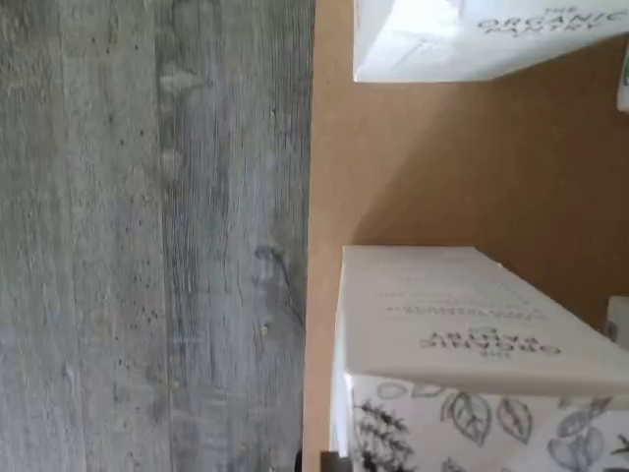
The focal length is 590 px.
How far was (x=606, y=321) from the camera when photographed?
297 mm

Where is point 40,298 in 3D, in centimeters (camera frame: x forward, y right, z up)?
(37.4, -17.7, -3.2)

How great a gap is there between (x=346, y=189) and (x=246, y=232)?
0.097 m

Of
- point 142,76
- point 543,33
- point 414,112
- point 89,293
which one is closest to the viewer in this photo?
point 543,33

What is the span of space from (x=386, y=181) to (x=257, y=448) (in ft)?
0.688

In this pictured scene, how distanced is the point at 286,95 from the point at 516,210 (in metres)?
0.151

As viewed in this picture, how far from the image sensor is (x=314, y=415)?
31.2 cm

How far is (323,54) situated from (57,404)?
0.918 ft

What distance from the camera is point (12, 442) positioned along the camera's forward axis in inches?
15.47

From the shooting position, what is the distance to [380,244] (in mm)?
300

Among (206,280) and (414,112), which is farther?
(206,280)

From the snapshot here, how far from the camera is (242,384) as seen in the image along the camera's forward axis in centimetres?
38.8

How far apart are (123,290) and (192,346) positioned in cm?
5.6

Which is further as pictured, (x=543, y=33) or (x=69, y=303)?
(x=69, y=303)

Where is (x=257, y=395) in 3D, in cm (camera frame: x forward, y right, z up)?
(38.9, -4.3, -9.8)

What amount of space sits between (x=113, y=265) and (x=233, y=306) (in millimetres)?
78

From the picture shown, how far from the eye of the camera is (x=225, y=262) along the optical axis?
37.2cm

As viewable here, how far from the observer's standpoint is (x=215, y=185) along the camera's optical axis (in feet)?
1.193

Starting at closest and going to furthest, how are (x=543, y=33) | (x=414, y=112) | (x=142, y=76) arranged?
(x=543, y=33), (x=414, y=112), (x=142, y=76)

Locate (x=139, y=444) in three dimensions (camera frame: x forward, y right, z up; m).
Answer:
(0.394, -0.122, -0.131)

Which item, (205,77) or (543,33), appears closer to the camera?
(543,33)

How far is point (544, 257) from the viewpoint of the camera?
0.973ft

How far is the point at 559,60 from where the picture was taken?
28.1cm
